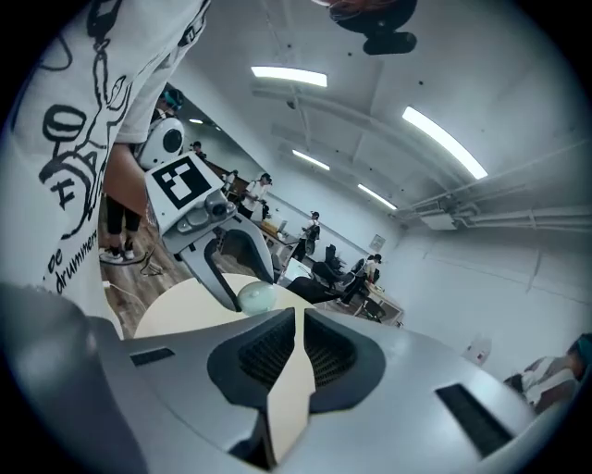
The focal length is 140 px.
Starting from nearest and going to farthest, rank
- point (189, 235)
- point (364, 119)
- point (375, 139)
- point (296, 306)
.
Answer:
1. point (189, 235)
2. point (296, 306)
3. point (364, 119)
4. point (375, 139)

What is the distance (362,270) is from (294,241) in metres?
1.74

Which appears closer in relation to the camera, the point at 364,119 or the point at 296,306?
the point at 296,306

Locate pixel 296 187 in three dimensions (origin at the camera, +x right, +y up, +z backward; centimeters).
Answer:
(-11.1, 202.8, -528.3)

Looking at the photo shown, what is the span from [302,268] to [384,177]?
142.97 inches

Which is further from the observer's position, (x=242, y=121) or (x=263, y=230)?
(x=242, y=121)

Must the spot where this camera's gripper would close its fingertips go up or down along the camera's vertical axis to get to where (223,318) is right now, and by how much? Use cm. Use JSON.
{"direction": "down", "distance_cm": 26.7}

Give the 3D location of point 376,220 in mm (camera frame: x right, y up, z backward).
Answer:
(2880, 685, -4782)

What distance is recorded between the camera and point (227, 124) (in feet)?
8.31

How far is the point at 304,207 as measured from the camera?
5.29m

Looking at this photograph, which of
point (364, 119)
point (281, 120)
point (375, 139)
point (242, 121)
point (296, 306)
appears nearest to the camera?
point (296, 306)

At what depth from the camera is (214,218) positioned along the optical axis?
0.535ft

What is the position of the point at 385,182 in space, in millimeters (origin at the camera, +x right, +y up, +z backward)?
(2510, 1649, -3552)

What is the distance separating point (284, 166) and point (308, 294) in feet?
17.96

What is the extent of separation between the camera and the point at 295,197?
5.33 metres

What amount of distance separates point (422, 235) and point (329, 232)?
3134mm

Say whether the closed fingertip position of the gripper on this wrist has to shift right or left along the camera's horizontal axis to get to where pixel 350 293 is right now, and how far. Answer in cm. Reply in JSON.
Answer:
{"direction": "right", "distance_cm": 127.3}

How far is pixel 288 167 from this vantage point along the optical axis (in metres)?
5.28

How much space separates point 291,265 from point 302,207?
3.95 meters

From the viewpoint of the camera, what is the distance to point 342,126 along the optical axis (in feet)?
8.53

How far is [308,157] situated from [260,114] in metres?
1.90

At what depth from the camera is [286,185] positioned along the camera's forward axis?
5.36 meters

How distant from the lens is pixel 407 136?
1.79 m

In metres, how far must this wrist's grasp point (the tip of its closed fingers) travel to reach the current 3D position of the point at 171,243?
0.15

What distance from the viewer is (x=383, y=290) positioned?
10.679ft

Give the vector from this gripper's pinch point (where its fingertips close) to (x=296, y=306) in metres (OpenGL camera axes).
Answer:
(-0.011, -0.385, -0.747)
